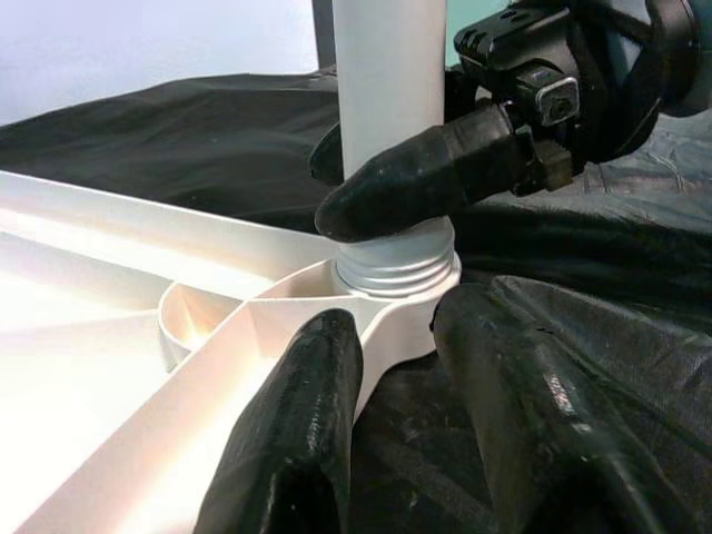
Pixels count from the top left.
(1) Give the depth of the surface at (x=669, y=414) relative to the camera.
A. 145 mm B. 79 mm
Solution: A
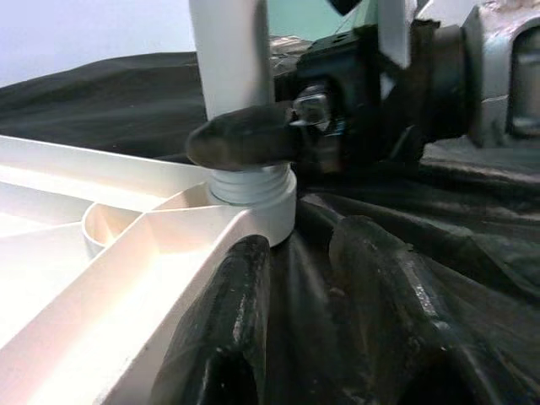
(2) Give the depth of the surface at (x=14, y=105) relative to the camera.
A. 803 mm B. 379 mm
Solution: B
